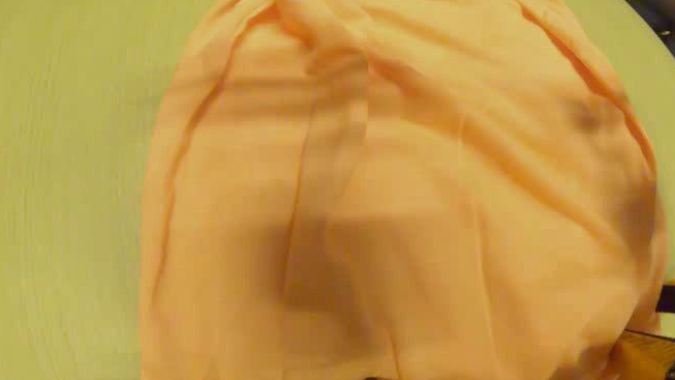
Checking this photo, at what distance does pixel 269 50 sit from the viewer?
15.7cm

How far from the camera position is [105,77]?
15.1cm

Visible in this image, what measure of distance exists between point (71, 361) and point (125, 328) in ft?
0.156

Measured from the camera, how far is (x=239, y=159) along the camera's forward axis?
5.66 inches

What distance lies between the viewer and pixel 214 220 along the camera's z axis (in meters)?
0.135

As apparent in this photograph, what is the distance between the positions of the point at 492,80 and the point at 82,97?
23.9 centimetres

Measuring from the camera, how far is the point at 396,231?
0.140 metres

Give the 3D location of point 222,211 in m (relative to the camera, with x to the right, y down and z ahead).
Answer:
(-0.049, 0.010, 0.136)

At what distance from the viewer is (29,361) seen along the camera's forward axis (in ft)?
0.332

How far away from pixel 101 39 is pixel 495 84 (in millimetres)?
251

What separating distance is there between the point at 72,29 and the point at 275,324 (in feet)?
0.918

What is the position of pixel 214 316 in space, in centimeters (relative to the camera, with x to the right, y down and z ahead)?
(-5.3, 6.1, 12.5)

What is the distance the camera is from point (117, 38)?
16.2 centimetres

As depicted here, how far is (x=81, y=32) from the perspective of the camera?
0.164 m

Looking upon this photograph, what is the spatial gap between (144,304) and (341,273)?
0.300 feet

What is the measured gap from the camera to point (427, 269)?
14.0cm

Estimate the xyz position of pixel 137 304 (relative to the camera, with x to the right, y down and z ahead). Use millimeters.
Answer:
(-91, 57, 123)

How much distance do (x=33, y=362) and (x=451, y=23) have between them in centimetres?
34.6
